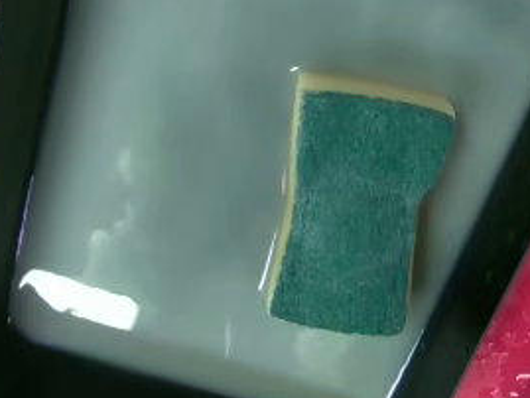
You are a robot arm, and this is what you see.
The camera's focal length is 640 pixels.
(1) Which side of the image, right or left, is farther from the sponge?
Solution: Left
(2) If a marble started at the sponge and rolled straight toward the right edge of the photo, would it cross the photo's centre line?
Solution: No
